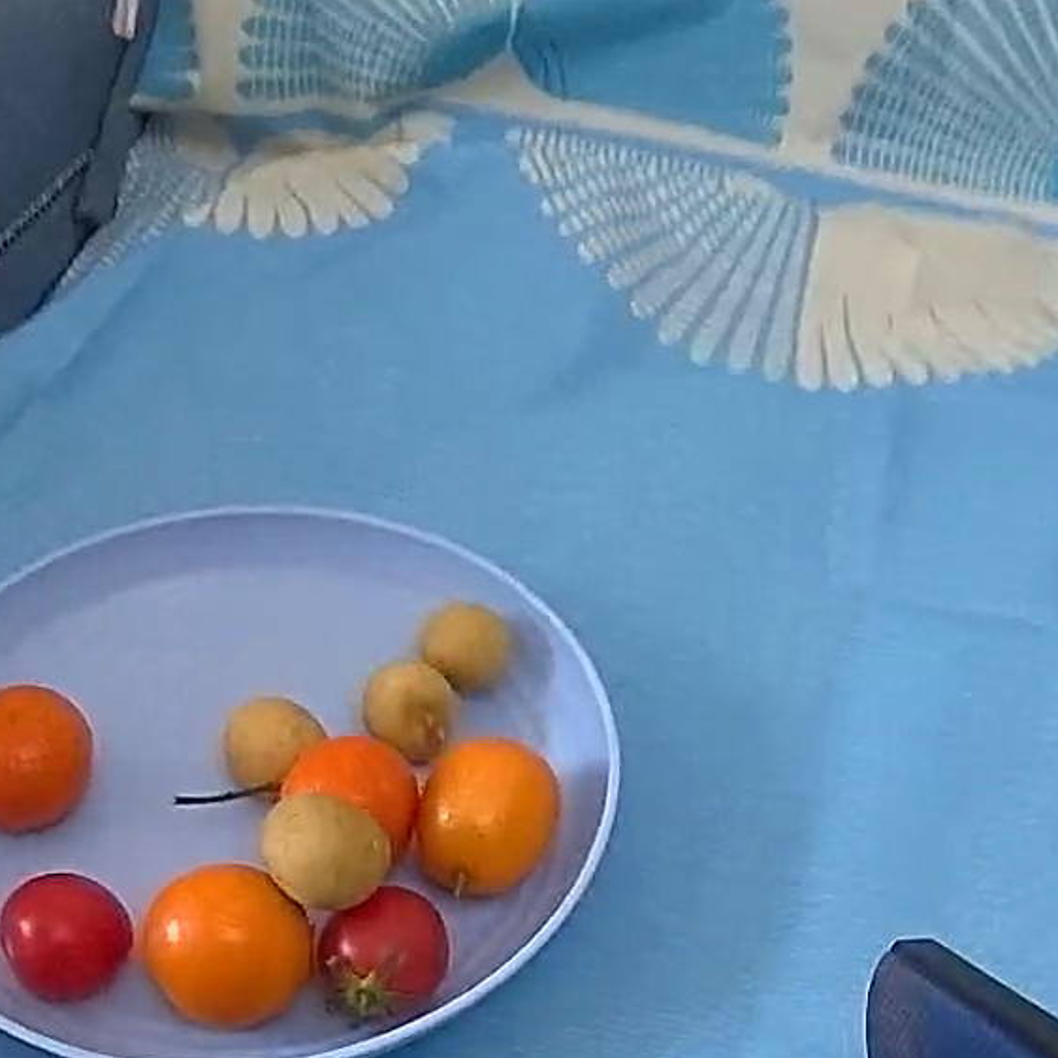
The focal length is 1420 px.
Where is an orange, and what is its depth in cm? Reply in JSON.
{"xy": [224, 944], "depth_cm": 30.0}
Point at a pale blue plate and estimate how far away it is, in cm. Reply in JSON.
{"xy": [172, 620], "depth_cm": 40.8}
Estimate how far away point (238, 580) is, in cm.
41.9
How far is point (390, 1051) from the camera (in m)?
0.310
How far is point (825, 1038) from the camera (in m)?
0.307
